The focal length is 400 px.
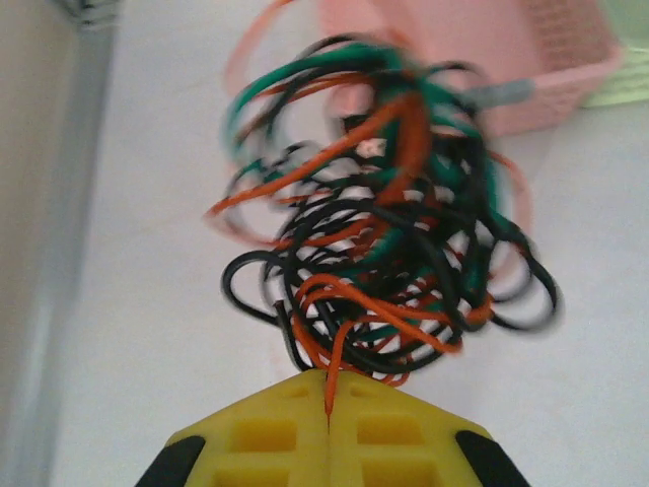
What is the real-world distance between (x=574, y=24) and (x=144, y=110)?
42.7 cm

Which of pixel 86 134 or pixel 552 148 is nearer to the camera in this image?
pixel 552 148

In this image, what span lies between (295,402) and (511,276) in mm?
292

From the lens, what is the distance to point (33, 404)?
1.187 feet

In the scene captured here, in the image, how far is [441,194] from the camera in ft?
0.349

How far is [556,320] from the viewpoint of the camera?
0.305 m

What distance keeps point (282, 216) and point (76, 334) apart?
22.2 centimetres

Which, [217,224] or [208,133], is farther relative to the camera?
[208,133]

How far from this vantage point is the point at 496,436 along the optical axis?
0.940ft

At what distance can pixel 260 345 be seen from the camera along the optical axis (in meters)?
0.337

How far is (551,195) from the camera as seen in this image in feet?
1.109

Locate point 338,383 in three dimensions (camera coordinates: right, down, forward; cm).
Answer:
(0.3, 2.9, 8.3)

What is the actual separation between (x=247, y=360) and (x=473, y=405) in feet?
0.593

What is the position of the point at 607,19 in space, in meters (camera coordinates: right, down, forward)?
(0.206, -0.162, 0.288)

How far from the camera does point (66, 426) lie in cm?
34.1

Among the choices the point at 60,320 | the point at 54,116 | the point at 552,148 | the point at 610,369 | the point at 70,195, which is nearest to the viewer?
the point at 610,369

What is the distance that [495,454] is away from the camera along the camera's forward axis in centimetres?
5.8
